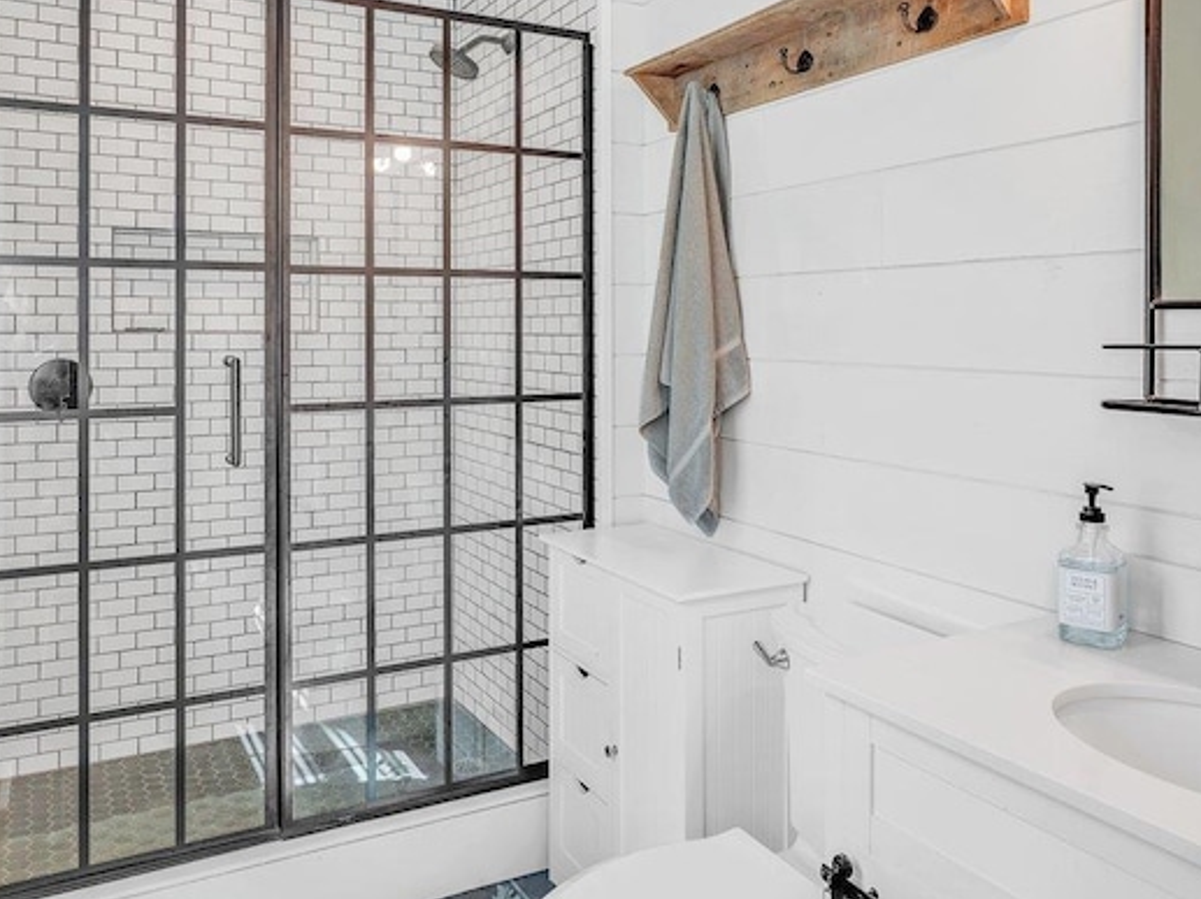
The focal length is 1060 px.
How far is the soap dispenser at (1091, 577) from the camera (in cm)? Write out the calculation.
Endpoints: (1092, 484), (1091, 649)
Real size ≈ 22.0 cm
Apparent size = √((1092 - 1091)² + (649 - 484)²) = 165 px
Distance from the camera = focal length × real size / apparent size = 1060 × 22.0 / 165 = 141.3 cm
